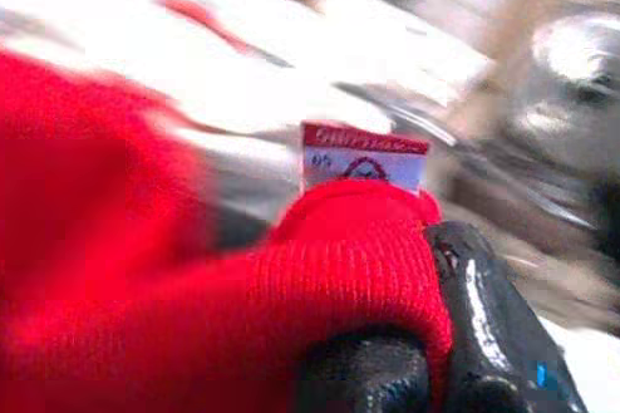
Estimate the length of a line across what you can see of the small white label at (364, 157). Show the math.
True size ~ 2.6 cm
Edges: (304, 155), (426, 160)
Size in the image = sqrt((426 - 304)**2 + (160 - 155)**2) = 122 px
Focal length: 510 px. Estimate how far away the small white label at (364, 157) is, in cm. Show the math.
Distance from the camera = focal length * true size / size in the image = 510 * 2.6 / 122 = 10.9 cm
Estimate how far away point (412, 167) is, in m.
0.10
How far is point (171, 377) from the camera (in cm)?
6.5
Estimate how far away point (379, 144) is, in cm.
10.6
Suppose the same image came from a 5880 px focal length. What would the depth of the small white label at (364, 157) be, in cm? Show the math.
Distance from the camera = focal length * true size / size in the image = 5880 * 2.6 / 122 = 125.3 cm
